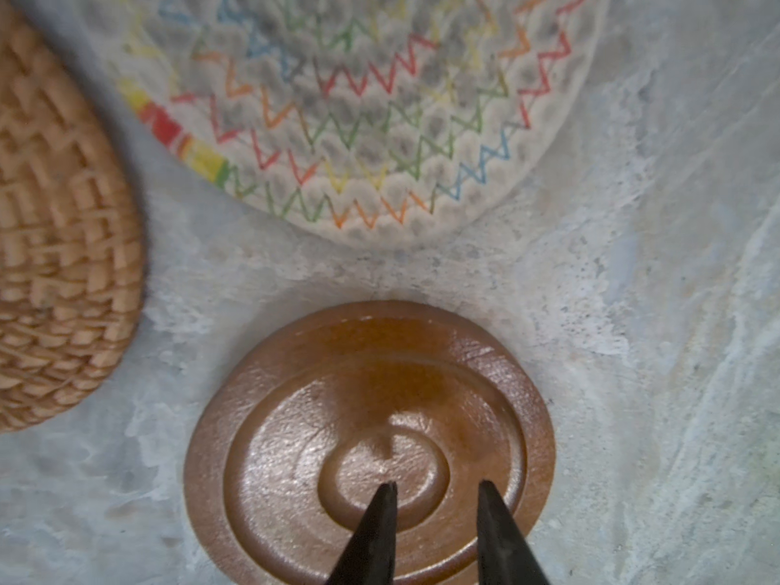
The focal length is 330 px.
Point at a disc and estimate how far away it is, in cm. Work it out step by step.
Position in the image: (370, 406)
Endpoints: (190, 442), (555, 442)
Apparent size = 555 − 190 = 365 px
Real size ≈ 10.8 cm
Distance = focal length × real size / apparent size = 330 × 10.8 / 365 = 9.8 cm
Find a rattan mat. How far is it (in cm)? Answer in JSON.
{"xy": [46, 252], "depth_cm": 7.1}
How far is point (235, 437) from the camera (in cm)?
9.0
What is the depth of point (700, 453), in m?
0.131
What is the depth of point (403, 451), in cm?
10.1
